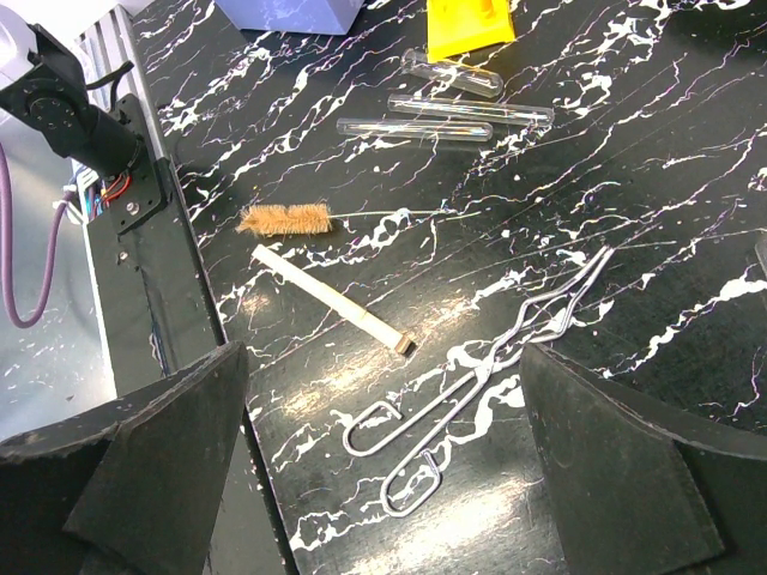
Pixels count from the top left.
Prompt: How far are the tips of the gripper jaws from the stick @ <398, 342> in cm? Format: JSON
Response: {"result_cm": 20.0}

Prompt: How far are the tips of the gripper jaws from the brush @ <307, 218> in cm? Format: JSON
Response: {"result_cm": 28.6}

